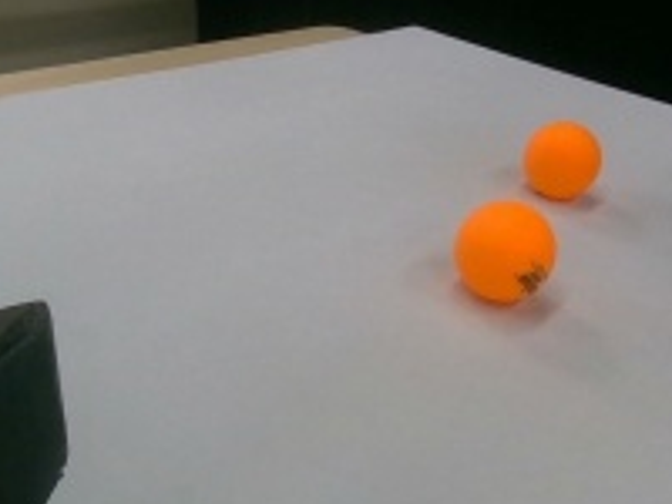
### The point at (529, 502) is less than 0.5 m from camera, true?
yes

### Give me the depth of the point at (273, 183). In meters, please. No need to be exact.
0.37 m

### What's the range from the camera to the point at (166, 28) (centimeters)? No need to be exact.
177 cm

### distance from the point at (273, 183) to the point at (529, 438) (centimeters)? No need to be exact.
19 cm

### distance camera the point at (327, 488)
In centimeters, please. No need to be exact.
21 cm

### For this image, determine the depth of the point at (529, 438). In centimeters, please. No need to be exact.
23 cm

